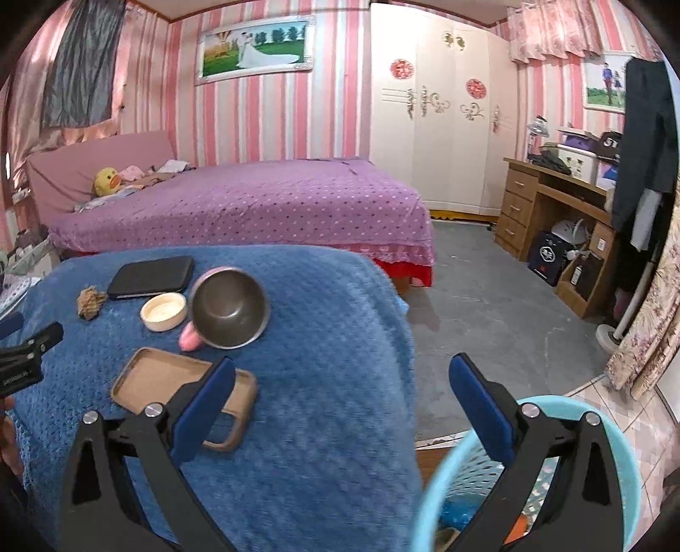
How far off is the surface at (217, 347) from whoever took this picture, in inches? 8.9 inches
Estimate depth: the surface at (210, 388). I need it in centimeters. 8.1 centimeters
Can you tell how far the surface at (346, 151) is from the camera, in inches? 102.9 inches
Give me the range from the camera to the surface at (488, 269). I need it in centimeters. 151.7 centimeters
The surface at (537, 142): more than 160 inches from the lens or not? nope
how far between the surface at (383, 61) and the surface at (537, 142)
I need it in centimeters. 153.9 centimeters
